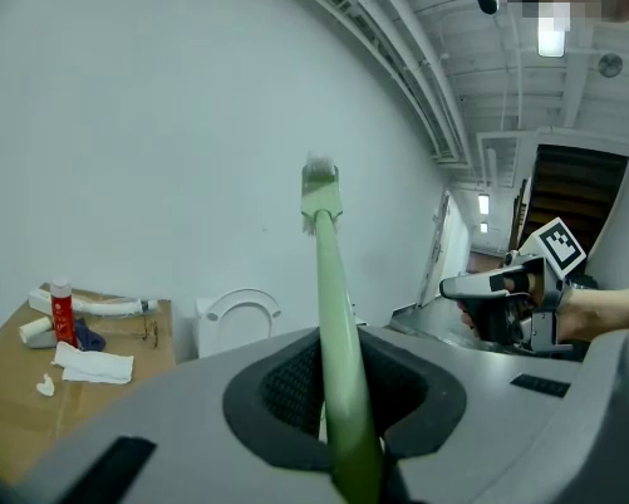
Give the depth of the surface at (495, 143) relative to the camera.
1.49 metres
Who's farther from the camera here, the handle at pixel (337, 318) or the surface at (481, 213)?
the surface at (481, 213)
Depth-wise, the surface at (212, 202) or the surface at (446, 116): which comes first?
the surface at (212, 202)
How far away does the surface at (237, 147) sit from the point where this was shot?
0.74 metres
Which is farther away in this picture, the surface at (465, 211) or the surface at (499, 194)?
the surface at (465, 211)
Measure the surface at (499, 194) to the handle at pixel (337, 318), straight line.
4.27 metres
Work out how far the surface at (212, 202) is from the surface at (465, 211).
4.98 metres
